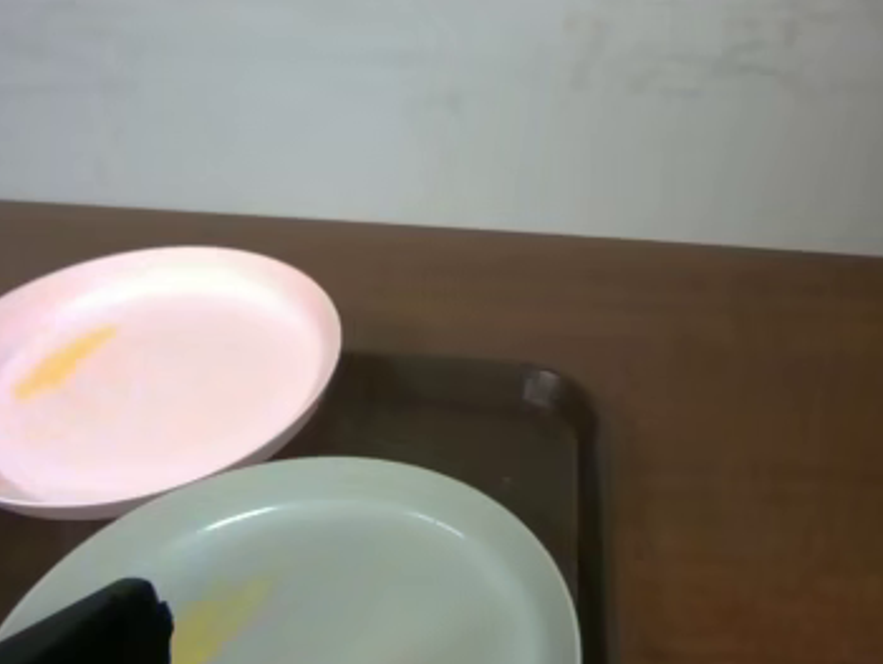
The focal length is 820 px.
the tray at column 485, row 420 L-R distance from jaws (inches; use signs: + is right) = -1.4
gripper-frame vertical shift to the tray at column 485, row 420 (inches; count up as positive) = -5.6
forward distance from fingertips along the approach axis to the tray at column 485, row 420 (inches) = 11.1
